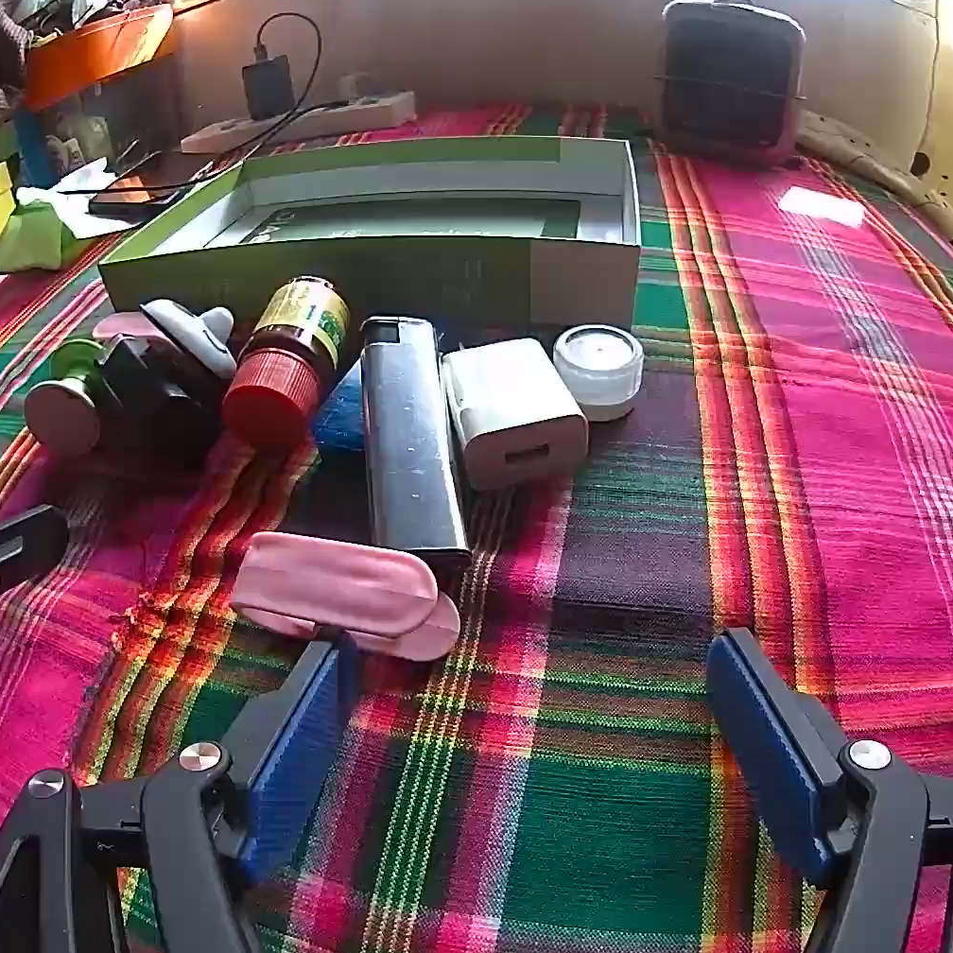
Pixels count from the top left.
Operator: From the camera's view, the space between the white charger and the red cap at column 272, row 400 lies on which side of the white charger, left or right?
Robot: Left.
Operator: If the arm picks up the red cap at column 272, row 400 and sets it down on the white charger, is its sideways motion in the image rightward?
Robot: Yes.
